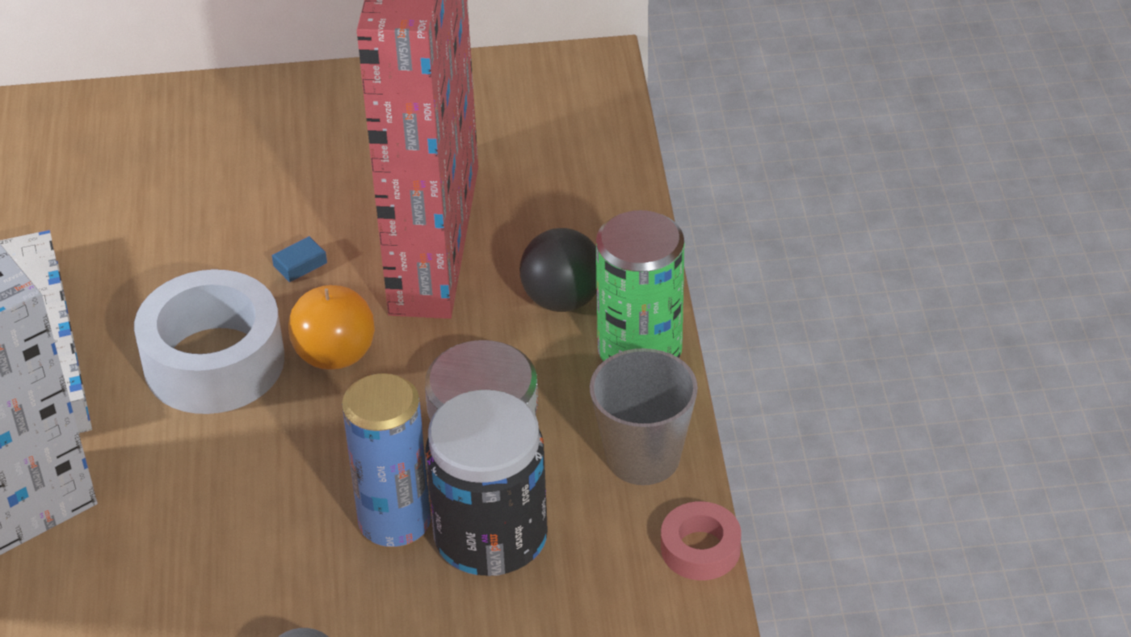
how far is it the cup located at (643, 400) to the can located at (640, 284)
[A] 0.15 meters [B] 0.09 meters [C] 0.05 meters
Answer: B
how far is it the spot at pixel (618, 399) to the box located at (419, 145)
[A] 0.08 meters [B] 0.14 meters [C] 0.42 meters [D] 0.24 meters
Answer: D
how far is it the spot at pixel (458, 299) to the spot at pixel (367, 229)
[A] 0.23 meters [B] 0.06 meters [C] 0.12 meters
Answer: C
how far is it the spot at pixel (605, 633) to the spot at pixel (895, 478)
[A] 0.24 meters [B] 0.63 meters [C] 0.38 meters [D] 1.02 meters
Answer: D
